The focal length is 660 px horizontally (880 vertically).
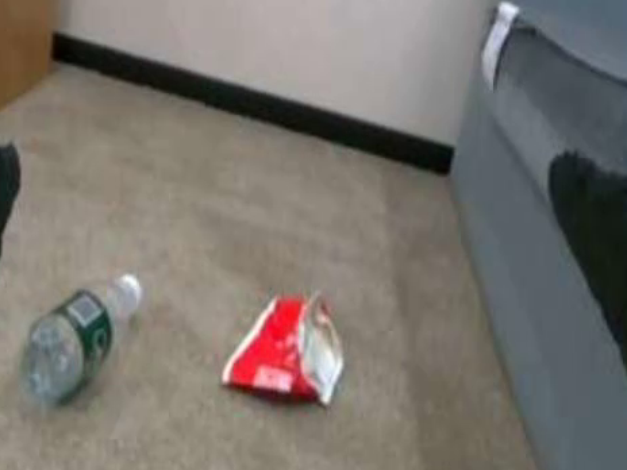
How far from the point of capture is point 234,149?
3.914 ft

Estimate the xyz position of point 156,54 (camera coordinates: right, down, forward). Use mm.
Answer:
(-328, -281, 1319)

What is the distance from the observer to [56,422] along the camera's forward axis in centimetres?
56.5

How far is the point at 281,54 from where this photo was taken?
1.32m

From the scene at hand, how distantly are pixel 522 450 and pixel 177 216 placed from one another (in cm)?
49.5

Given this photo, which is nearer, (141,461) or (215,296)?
(141,461)

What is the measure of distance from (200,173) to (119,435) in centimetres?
53.4

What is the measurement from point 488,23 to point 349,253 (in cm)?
44.2

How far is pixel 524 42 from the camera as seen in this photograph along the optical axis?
34.60 inches

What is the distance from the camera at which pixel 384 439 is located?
2.243 ft

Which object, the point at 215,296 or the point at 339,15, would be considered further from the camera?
the point at 339,15

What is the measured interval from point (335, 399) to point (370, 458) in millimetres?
73

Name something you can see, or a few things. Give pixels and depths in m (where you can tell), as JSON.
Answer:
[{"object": "red-and-white packet", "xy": [288, 349], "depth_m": 0.713}, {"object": "small clear bottle", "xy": [72, 341]}]

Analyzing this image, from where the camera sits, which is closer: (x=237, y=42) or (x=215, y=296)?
(x=215, y=296)

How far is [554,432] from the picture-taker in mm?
662

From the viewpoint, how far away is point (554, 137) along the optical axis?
28.77 inches

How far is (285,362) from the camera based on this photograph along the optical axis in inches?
27.34

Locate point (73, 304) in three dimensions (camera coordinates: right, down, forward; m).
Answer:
(-0.218, 0.048, 0.579)
